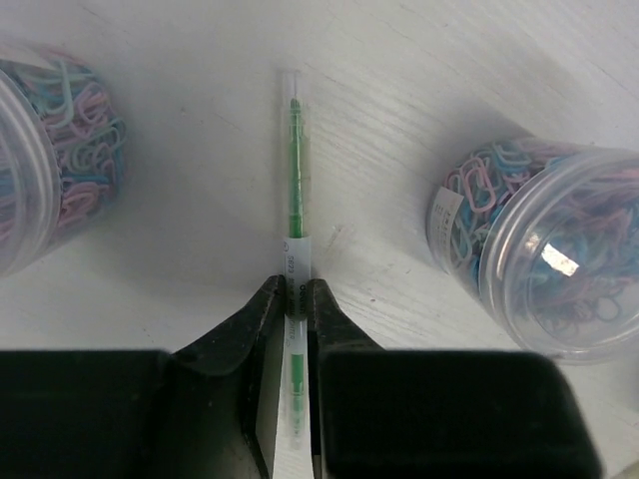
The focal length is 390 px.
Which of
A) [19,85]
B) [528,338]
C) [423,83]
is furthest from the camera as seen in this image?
[423,83]

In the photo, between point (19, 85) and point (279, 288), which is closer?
point (19, 85)

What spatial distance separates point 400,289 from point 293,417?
0.244 ft

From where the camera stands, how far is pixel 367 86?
0.128 meters

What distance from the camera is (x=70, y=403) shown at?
0.031 meters

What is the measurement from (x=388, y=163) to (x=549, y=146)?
0.049m

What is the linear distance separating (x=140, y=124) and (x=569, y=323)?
5.57 inches

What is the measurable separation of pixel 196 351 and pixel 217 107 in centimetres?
8.2

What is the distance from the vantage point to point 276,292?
0.413 ft

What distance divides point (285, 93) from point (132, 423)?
0.113 m

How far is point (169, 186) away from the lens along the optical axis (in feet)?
0.439

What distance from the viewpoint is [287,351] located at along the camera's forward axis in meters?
0.156

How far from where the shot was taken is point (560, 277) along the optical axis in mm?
99

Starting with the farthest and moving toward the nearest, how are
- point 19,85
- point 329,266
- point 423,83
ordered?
point 329,266, point 423,83, point 19,85

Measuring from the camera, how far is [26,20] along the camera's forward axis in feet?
0.373

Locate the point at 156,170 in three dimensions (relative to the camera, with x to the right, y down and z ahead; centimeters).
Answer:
(-5.2, -2.5, 13.1)

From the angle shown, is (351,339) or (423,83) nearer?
(351,339)

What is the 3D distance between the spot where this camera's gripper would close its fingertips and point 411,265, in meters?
0.045

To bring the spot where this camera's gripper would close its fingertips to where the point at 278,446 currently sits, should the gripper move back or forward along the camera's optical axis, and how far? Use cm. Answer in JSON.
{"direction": "forward", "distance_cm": 2.9}

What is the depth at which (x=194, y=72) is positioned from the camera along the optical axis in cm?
12.2

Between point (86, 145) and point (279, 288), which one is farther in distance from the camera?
point (279, 288)

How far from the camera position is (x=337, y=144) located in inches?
5.25

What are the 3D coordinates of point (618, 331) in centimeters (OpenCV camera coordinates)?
(8.7, 2.5, 11.0)

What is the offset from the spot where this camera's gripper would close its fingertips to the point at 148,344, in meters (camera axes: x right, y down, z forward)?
(-0.059, 0.023, 0.005)

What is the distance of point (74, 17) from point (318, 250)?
0.105 metres

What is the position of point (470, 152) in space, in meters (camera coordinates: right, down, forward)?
(0.056, -0.032, 0.137)

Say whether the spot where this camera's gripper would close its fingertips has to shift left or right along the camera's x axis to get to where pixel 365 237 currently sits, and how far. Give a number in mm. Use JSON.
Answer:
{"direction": "right", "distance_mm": 25}
